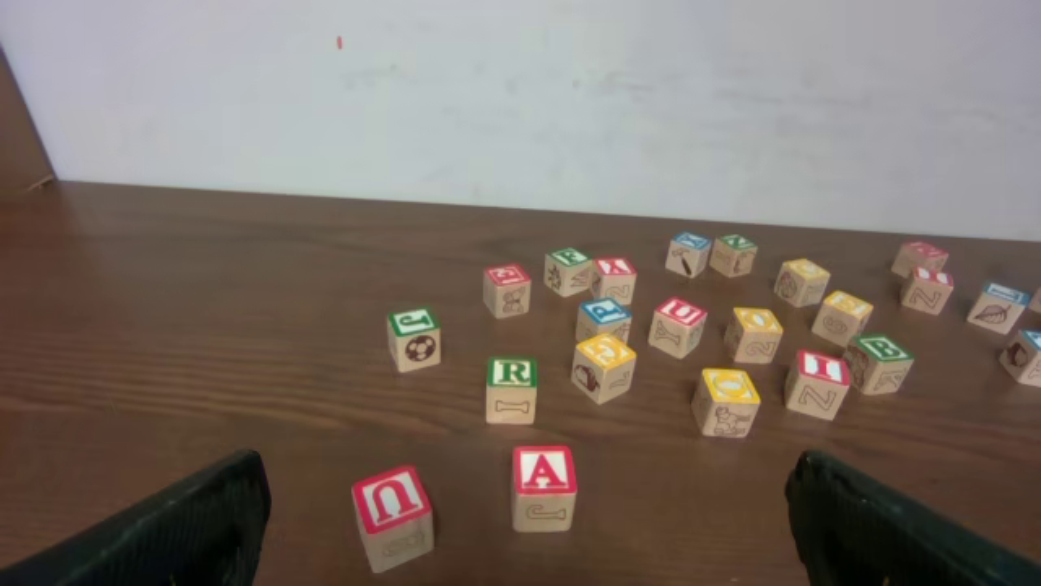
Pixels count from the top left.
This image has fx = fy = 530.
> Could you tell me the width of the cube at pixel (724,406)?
Close to 4.0 centimetres.
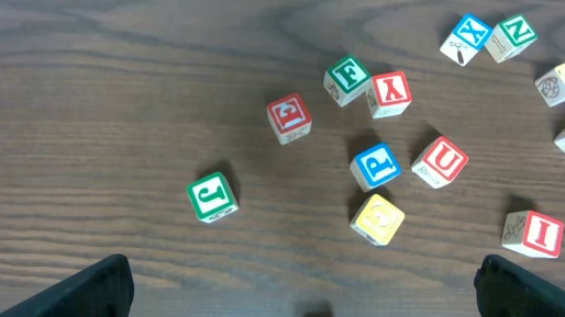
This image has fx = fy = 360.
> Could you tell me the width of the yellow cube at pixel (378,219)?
Close to 3.3 centimetres.
